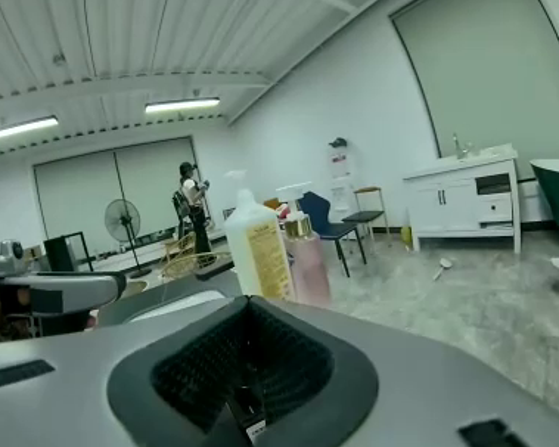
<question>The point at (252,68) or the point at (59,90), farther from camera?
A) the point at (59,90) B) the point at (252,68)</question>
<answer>B</answer>
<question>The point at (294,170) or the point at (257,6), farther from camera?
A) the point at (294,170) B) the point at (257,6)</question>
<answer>A</answer>
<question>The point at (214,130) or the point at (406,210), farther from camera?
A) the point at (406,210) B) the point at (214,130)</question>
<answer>B</answer>
